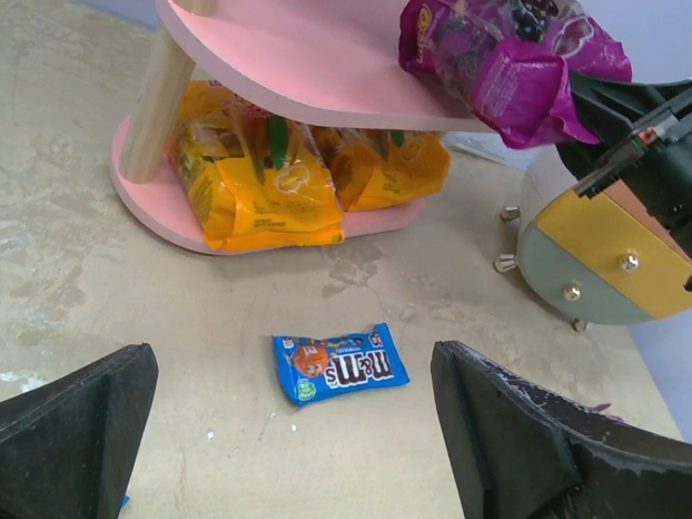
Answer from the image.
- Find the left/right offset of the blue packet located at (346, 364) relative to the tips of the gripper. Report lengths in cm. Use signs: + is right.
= +3.2
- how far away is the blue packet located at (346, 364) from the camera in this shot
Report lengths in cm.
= 42.7
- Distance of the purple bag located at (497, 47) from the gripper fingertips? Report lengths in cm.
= 27.6
